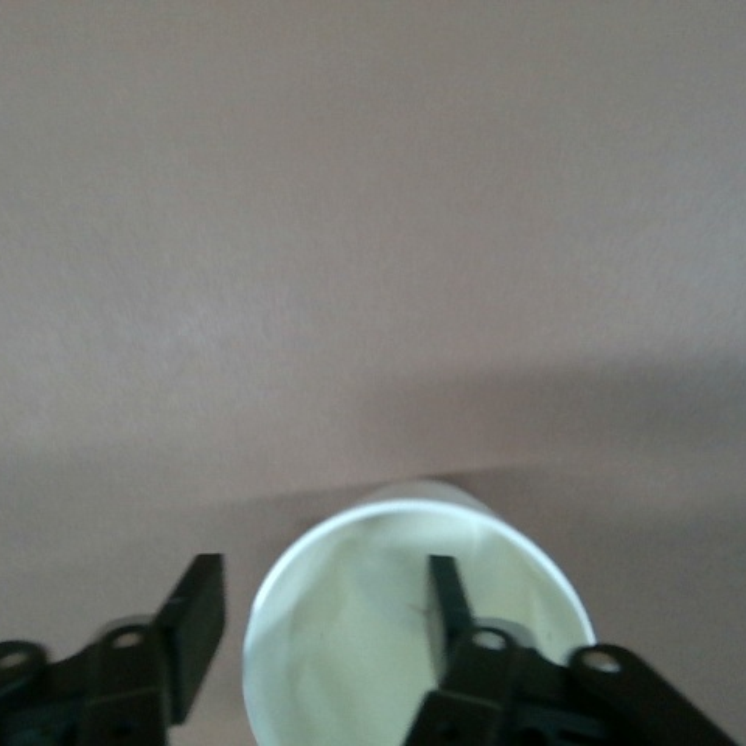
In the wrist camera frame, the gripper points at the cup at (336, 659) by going down.
